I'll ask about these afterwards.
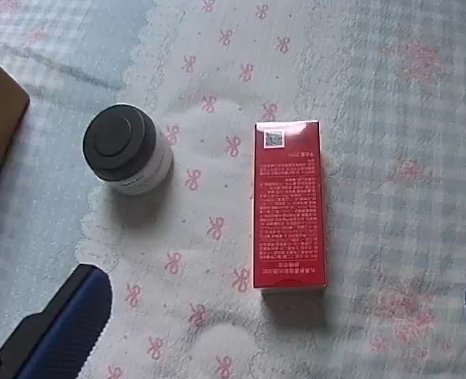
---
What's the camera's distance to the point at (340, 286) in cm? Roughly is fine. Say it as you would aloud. twenty-five centimetres
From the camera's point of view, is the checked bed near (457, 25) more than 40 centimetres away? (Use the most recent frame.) no
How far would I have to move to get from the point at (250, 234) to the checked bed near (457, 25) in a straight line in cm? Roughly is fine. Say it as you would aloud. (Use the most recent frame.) twenty-three centimetres
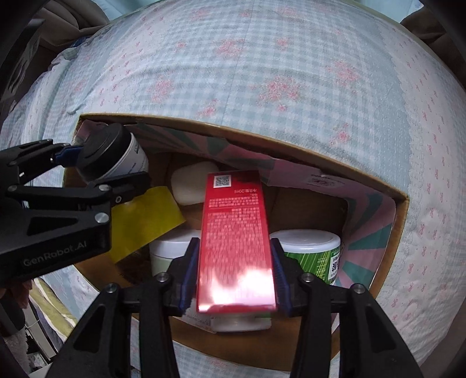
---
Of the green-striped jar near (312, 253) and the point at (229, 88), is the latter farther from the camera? yes
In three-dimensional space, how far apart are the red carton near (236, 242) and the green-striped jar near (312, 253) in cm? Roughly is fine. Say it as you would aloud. six centimetres
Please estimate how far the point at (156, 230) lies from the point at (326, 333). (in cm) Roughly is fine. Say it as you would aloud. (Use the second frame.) fourteen centimetres
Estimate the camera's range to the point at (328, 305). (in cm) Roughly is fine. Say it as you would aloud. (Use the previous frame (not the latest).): twenty-five centimetres
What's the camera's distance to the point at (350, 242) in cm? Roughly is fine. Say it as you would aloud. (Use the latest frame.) fourteen centimetres
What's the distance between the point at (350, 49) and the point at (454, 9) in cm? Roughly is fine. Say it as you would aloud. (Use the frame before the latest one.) ten centimetres
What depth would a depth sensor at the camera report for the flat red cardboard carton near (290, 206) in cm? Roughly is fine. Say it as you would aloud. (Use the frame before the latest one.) twenty-three centimetres
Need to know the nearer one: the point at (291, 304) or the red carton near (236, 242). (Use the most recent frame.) the point at (291, 304)
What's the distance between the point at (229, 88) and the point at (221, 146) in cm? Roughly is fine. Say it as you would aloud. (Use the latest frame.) twelve centimetres
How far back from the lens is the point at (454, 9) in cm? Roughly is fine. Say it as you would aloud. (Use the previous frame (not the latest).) twenty-nine centimetres
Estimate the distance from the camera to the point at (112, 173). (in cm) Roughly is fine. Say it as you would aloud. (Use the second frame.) eleven centimetres
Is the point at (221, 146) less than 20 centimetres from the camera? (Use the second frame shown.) yes
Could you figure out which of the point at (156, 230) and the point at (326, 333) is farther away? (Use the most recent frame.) the point at (156, 230)
